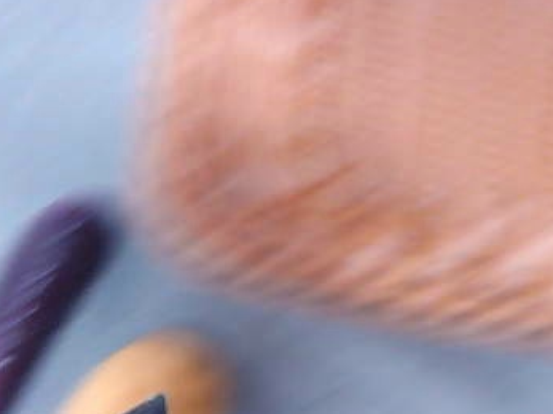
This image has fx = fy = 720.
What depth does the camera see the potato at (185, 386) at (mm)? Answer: About 322 mm.
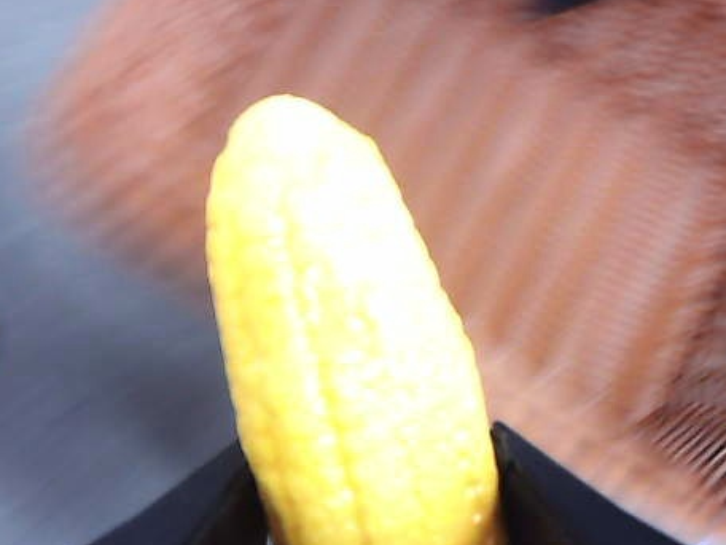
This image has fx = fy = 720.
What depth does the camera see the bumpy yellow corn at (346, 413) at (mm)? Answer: About 95 mm.
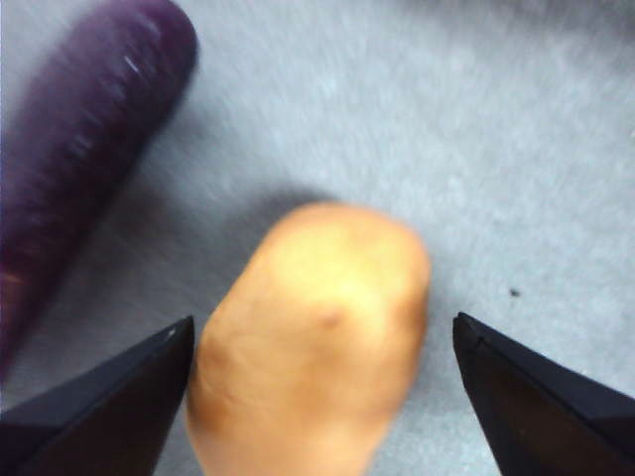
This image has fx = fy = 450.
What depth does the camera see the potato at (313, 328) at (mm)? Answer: About 107 mm.
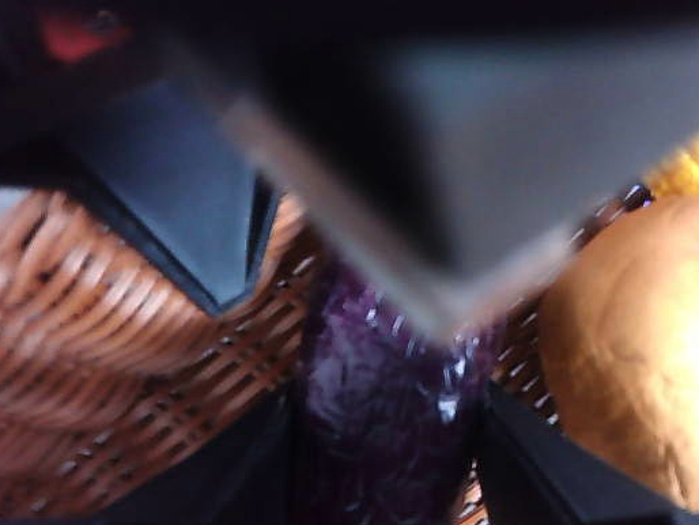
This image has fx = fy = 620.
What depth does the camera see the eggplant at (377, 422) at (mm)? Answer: About 97 mm.
